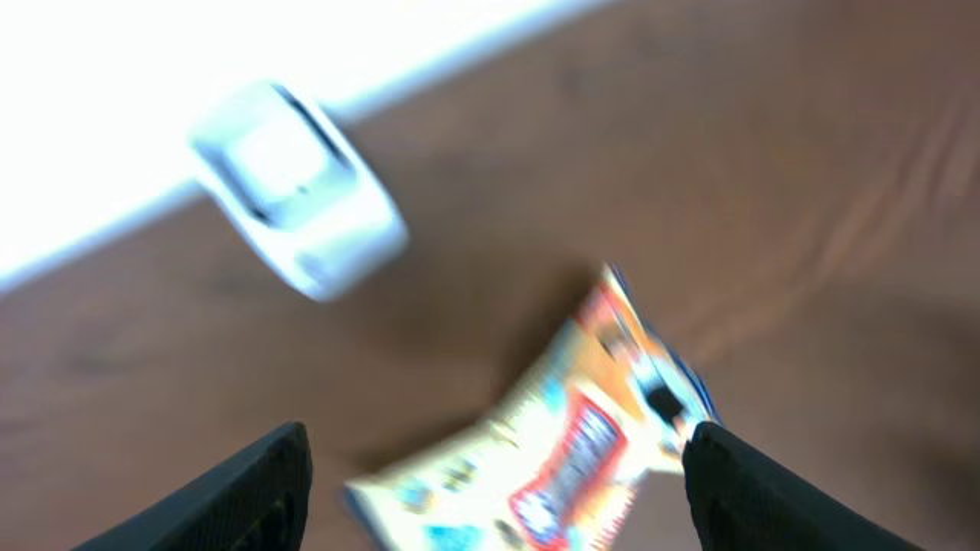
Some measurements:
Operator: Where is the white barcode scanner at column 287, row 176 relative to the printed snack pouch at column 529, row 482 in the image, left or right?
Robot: Left
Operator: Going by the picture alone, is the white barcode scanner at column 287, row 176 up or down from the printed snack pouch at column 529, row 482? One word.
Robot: Up
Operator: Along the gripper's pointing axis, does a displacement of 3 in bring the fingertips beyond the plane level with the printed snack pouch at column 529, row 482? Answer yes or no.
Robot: No
